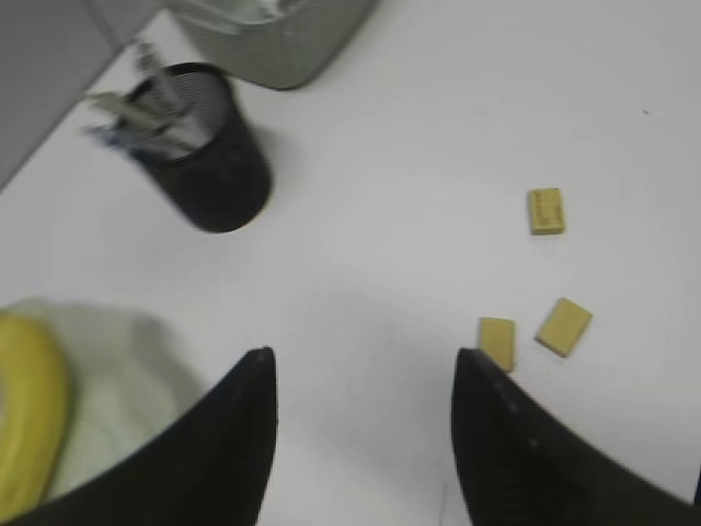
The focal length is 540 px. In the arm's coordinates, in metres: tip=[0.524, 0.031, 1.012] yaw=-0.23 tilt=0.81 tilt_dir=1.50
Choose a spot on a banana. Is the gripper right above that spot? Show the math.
Banana: pixel (35, 384)
Spot straight below the gripper: (415, 452)
Gap right in the image ≈ -0.236 m
Gap up in the image ≈ 0.037 m
Image right, in the arm's axes = (cos(yaw), sin(yaw)) = (cos(-0.23), sin(-0.23)) = (0.974, -0.228)
Image up, in the arm's axes = (-sin(yaw), cos(yaw)) = (0.228, 0.974)
Move = gap right × image right + gap up × image up = -0.236 × (0.974, -0.228) + 0.037 × (0.228, 0.974) = (-0.221, 0.090) m
Goal = tip + move = (0.524, 0.031) + (-0.221, 0.090) = (0.303, 0.121) m
Distance to move = √((-0.221)² + 0.090²) = 0.239 m
Lined up (within 0.02 m)? 0.239 ≥ 0.02, so no
